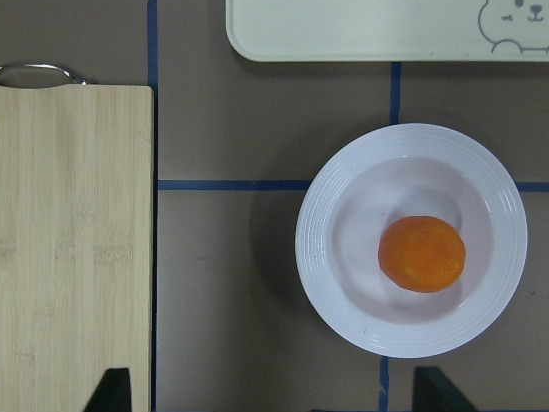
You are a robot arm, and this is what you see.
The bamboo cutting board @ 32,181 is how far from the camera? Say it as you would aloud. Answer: four hundred fifty-four millimetres
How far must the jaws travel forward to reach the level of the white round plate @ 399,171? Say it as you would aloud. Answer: three hundred two millimetres
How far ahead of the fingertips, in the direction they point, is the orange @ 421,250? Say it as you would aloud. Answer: two hundred forty-five millimetres
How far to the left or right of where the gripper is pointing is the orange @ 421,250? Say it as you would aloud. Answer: right: one hundred fifty-one millimetres
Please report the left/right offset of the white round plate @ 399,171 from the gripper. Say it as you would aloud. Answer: right: one hundred forty-nine millimetres
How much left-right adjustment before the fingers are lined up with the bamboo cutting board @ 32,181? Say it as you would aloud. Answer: left: two hundred ten millimetres
